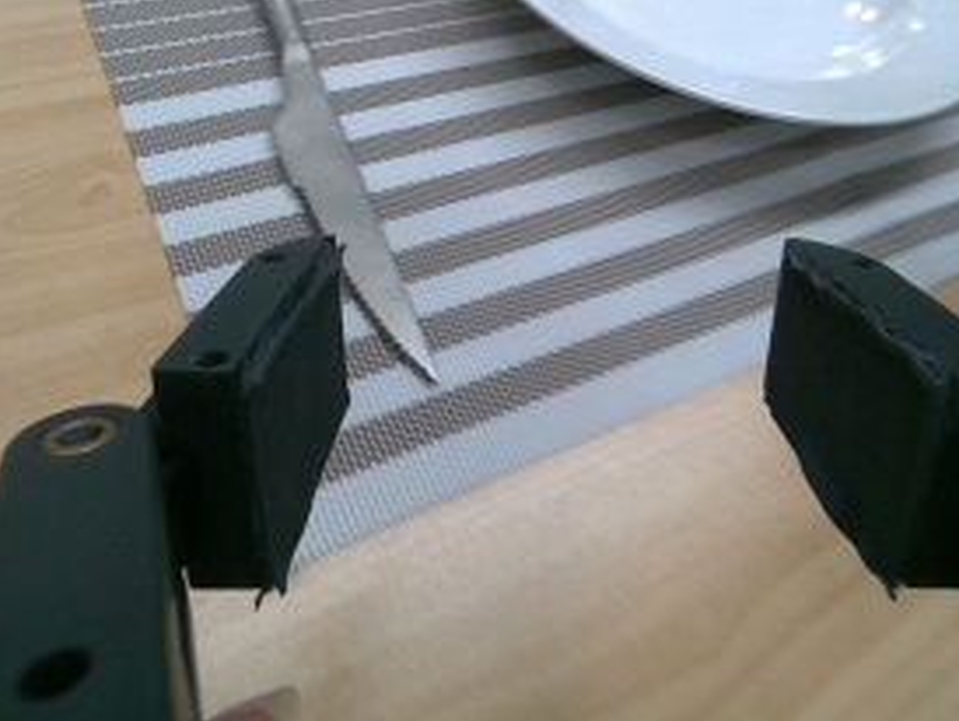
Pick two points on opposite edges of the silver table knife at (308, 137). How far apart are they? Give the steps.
True span ~ 2.1 cm
Edges: (278, 149), (340, 125)
Span in the image = sqrt((340 - 278)**2 + (149 - 125)**2) = 66 px
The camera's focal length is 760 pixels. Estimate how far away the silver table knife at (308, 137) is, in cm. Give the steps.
Depth = focal length * true span / span in the image = 760 * 2.1 / 66 = 24.2 cm
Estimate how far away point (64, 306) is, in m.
0.190
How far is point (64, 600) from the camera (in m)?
0.055
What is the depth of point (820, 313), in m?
0.096
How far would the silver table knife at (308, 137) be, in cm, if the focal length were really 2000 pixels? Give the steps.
Depth = focal length * true span / span in the image = 2000 * 2.1 / 66 = 63.6 cm
